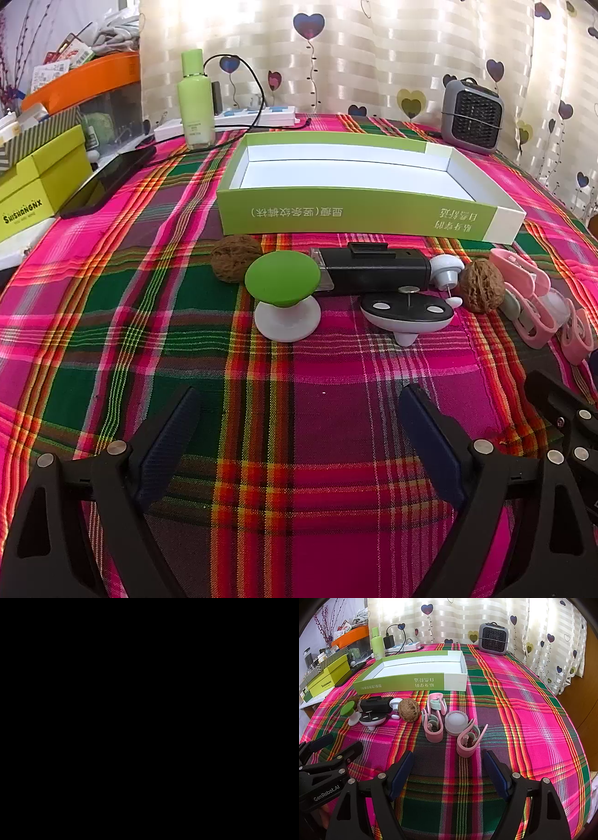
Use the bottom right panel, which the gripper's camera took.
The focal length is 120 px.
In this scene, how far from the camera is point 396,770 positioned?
3.01 inches

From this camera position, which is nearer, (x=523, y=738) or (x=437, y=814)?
(x=437, y=814)

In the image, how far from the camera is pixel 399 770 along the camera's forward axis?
0.079 metres

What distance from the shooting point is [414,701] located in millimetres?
145

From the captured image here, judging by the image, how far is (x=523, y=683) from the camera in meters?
0.230

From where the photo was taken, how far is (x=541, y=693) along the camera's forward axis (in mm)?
207

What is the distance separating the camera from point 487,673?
0.809ft

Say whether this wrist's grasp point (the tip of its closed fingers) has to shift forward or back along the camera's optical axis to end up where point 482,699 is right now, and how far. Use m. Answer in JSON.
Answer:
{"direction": "forward", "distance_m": 0.051}

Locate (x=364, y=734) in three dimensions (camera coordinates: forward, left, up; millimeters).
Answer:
(136, 124, -17)

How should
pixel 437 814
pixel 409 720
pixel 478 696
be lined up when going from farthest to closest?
pixel 478 696, pixel 409 720, pixel 437 814

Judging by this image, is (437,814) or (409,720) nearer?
(437,814)

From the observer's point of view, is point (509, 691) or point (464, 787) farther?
point (509, 691)

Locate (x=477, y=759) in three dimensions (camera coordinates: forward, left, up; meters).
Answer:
(0.117, -0.032, -0.040)

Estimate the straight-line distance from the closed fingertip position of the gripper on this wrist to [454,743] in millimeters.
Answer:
14

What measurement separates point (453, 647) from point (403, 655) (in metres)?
0.251

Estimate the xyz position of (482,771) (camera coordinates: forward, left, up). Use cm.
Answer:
(10.8, -3.6, -5.1)

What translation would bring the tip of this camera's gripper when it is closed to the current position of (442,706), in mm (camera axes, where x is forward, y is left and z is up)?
(6, 7, 57)

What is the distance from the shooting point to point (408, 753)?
10.2 centimetres

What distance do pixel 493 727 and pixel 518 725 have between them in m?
0.043

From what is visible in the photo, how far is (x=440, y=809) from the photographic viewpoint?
0.083m

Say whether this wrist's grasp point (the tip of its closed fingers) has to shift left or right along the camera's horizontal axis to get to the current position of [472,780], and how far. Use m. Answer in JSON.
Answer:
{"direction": "right", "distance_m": 0.023}

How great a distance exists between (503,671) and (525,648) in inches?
17.72

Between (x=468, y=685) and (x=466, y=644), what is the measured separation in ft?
1.385

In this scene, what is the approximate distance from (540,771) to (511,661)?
15.94 inches

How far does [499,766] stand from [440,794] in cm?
6.0

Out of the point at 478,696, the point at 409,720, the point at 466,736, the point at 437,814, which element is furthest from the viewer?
the point at 478,696

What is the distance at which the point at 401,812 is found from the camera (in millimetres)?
79
